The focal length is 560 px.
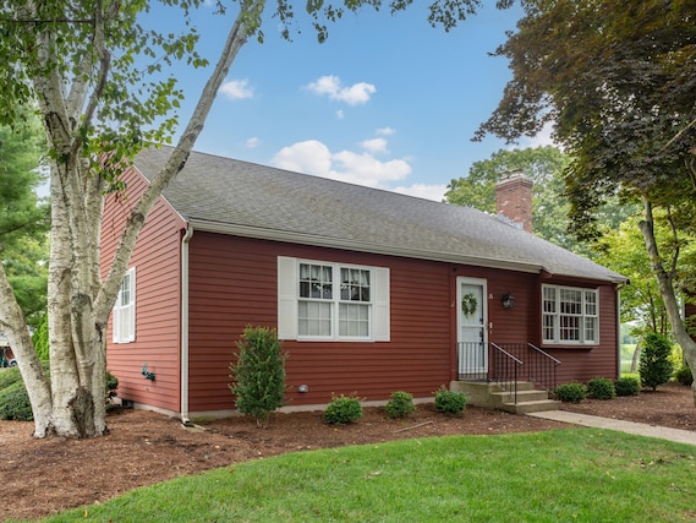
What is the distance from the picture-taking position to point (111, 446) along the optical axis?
18.9ft

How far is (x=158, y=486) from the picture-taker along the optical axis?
449 centimetres

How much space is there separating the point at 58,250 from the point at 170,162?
1.63 m

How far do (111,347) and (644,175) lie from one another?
31.7ft

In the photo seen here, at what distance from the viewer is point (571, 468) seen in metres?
5.43

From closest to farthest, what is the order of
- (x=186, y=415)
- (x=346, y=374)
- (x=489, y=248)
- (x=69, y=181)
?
(x=69, y=181)
(x=186, y=415)
(x=346, y=374)
(x=489, y=248)

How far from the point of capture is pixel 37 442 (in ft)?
19.7

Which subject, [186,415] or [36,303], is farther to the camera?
[36,303]

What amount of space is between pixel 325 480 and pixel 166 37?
542 cm

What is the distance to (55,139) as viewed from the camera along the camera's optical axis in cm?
607

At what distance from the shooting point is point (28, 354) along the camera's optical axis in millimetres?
6405

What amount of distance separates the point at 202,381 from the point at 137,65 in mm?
4262

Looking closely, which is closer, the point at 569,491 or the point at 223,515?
the point at 223,515

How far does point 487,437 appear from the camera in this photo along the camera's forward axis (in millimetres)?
6775

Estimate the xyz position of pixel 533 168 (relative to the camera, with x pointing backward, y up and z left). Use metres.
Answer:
(-33.46, 5.55, -11.09)

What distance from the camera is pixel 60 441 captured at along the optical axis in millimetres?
6016

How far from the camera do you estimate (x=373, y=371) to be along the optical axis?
9403 mm

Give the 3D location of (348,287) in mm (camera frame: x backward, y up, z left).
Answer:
(-9219, -425, 2)

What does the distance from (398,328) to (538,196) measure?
2533 centimetres

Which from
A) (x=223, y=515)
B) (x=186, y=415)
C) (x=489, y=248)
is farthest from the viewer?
(x=489, y=248)

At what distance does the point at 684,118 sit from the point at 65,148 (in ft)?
25.7

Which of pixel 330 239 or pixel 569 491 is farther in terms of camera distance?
pixel 330 239

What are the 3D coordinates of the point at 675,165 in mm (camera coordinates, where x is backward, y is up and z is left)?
(-8456, 1435, -4932)
